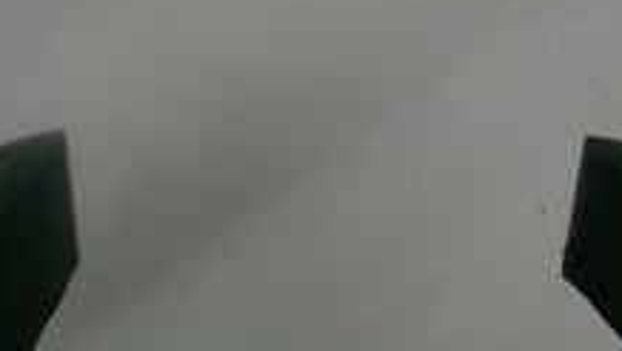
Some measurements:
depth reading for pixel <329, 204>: 173 mm
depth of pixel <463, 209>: 182 mm
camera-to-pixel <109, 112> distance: 157 mm
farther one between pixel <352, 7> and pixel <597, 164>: Pixel <352, 7>
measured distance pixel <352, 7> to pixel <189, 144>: 57 mm
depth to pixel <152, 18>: 155 mm
